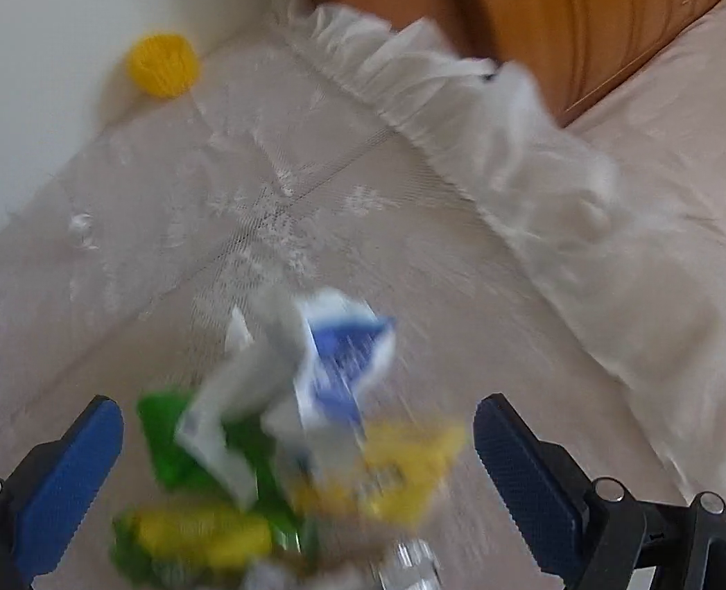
**How far is point x=187, y=444 from me, looking through this camera?**
16 centimetres

**Could you estimate how far point x=372, y=107 is from the camera?**
29 centimetres

**Estimate the distance from the camera to point x=21, y=510.**
5 centimetres

